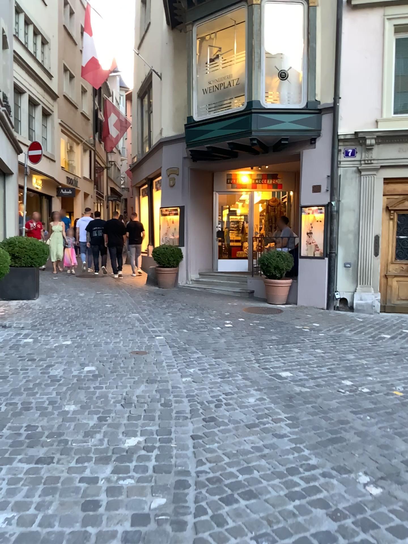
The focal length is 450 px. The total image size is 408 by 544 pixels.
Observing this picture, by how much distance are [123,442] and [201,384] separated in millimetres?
1211

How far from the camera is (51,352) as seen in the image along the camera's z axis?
465cm

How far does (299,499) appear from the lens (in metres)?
2.21

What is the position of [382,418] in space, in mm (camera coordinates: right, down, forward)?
(1289, 1097, 3254)

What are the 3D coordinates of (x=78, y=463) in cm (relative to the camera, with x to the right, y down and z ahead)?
(-69, 109, 251)

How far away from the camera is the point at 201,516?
207cm

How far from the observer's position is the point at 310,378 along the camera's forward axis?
416cm

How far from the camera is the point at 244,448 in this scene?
2.72 meters

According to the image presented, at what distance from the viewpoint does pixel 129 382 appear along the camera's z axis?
3.91m

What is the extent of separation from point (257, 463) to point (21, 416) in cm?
166

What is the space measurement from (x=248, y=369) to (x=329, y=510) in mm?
2258

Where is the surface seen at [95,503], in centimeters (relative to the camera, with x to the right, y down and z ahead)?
(-51, 113, 214)

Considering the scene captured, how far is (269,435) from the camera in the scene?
115 inches

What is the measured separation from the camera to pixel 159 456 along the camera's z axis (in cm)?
261

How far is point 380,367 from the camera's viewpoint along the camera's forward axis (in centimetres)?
457
